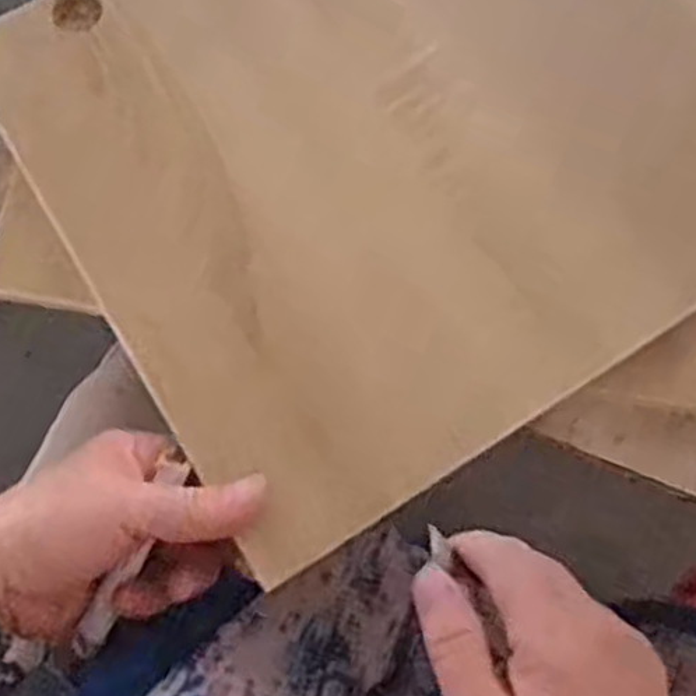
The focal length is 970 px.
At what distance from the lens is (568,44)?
0.468 meters

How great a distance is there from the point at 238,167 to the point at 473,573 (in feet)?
0.707

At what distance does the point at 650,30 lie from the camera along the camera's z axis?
1.537 ft

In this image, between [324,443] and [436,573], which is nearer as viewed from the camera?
[436,573]

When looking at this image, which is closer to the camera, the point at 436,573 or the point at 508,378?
the point at 436,573

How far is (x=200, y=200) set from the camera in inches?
17.91

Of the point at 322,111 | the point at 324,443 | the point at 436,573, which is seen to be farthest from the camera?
the point at 322,111

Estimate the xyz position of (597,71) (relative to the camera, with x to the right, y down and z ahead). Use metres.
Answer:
(0.123, -0.136, 0.464)

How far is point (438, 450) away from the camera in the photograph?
419 millimetres

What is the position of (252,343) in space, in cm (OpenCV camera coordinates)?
(-4.3, -0.3, 43.6)

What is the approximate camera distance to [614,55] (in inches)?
18.33

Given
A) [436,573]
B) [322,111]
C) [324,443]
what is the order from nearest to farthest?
[436,573] < [324,443] < [322,111]

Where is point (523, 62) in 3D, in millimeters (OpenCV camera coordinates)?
(87, -141, 467)

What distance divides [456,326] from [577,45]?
15.8 cm

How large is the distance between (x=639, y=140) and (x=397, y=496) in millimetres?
206

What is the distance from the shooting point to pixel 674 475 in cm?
43.6

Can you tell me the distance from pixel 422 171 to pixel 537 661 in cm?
22.7

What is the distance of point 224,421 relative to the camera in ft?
1.397

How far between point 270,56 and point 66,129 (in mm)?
106

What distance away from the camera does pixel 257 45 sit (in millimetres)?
480

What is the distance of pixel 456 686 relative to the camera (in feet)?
1.172

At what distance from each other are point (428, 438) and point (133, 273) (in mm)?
153
